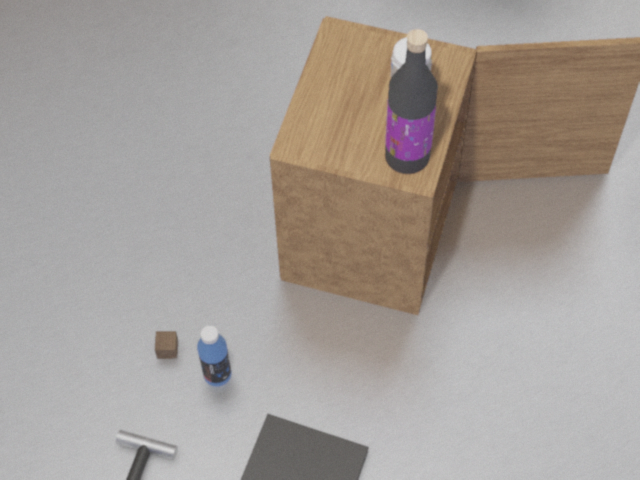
What's the 3D distance the point at (156, 141) to the bottle at (214, 357)? A rough figure will do. Reply in plain English. The point at (156, 141) and the bottle at (214, 357) are 2 feet apart.
Length of the straight line joining the point at (157, 332) and the point at (625, 67)? A rough figure will do. Reply in plain English. In the real scene, the point at (157, 332) and the point at (625, 67) are separated by 3 feet, point to point.
How far away does the hammer at (144, 451) sit from the point where this was shot? A rough figure will do. Reply in plain English. The estimated depth of the hammer at (144, 451) from the camera is 7 feet.
Less than 4.5 feet from the camera: is that where the point at (625, 67) is? Answer yes or no. No
